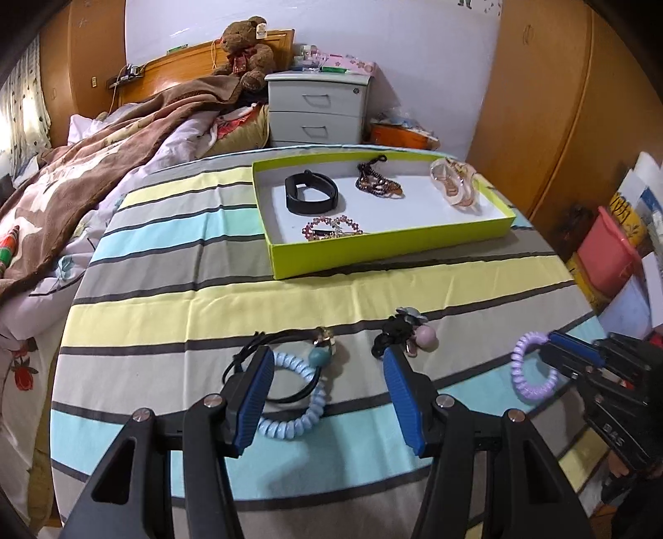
<question>I'm wondering how far the surface at 256,261 is from the surface at 166,440. Reply in plain English.</question>
<answer>Taking depth into account, the surface at 166,440 and the surface at 256,261 are 15.7 cm apart.</answer>
<question>Tell me the distance from the camera to the surface at 523,142. Reply in plain English.</question>
<answer>The surface at 523,142 sits 59.1 cm from the camera.</answer>
<question>Give me the range from the camera to the surface at 256,261. Reply in plain English.</question>
<answer>Seen from the camera, the surface at 256,261 lies at a depth of 20.1 cm.</answer>
<question>The surface at 166,440 is less than 3.2 cm from camera, true?</question>
<answer>nope</answer>
<question>What's the depth of the surface at 194,212 in this frame? Reply in plain English.</question>
<answer>Along the camera's viewing axis, the surface at 194,212 is 24.1 cm out.</answer>
<question>distance from camera to the surface at 302,357? Reply in plain English.</question>
<answer>The estimated depth of the surface at 302,357 from the camera is 15.4 cm.</answer>
<question>Compute the depth of the surface at 247,232 in camera coordinates. Reply in plain English.</question>
<answer>Seen from the camera, the surface at 247,232 lies at a depth of 22.1 cm.</answer>
<question>If I'm looking through this camera, how far away is the surface at 295,218? Reply in plain English.</question>
<answer>The camera sees the surface at 295,218 at a depth of 23.5 cm.</answer>
